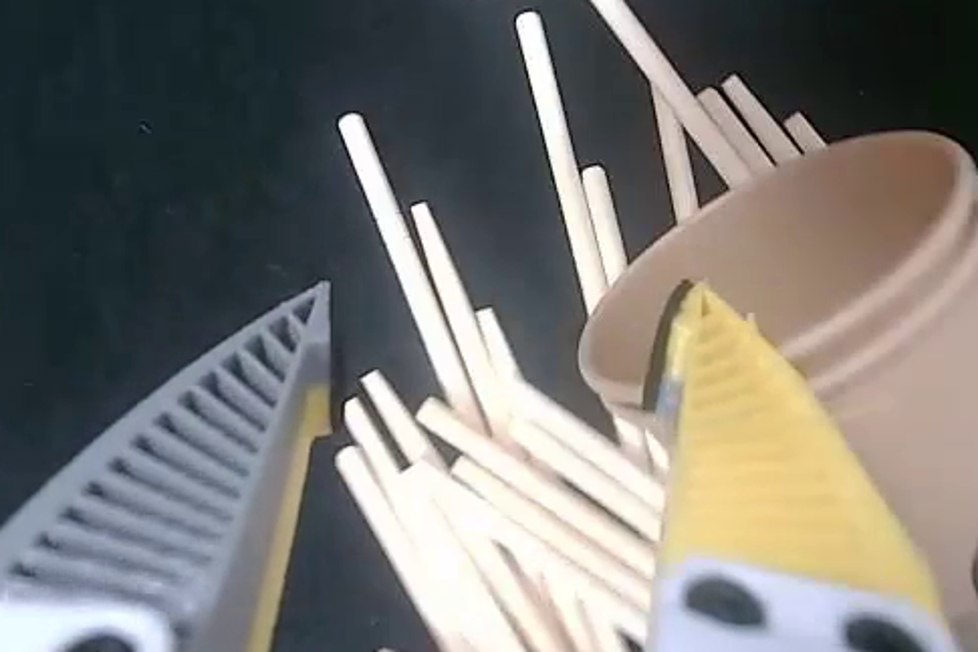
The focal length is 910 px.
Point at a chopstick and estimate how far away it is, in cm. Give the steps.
Position in the image: (412, 265)
Endpoints: (348, 113), (459, 395)
Apparent size = √((459 − 348)² + (395 − 113)²) = 303 px
Physical size ≈ 7.0 cm
Depth = focal length × physical size / apparent size = 910 × 7.0 / 303 = 21.0 cm
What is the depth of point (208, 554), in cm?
8.5
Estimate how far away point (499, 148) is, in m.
0.211
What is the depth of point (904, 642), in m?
0.074
